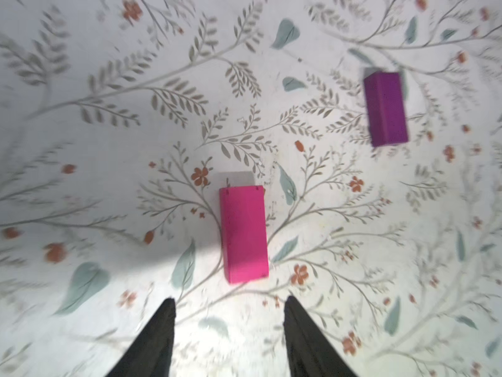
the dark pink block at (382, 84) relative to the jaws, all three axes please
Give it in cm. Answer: 13.0 centimeters to the right, 8.0 centimeters up, 13.3 centimeters forward
